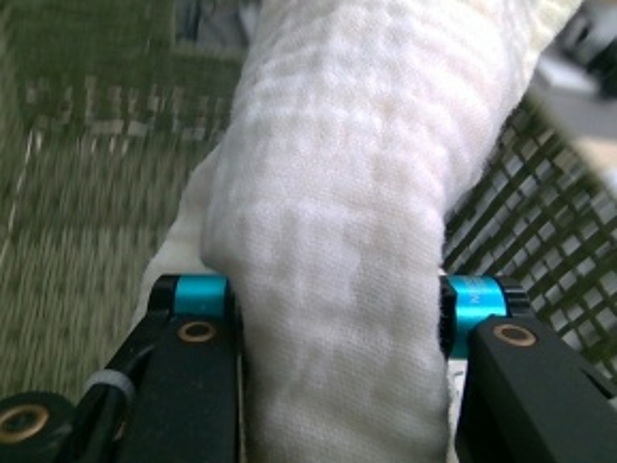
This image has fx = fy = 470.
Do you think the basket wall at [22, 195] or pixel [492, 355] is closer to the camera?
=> pixel [492, 355]
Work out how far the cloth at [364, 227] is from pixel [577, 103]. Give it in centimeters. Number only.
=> 236.1
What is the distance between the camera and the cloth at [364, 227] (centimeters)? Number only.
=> 7.8
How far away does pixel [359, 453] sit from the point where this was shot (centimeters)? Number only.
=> 7.2
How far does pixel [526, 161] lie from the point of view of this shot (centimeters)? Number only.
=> 23.9
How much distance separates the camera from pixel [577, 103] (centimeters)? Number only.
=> 206.5
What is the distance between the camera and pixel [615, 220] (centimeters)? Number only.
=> 19.4
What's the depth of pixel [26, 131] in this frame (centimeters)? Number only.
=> 27.2
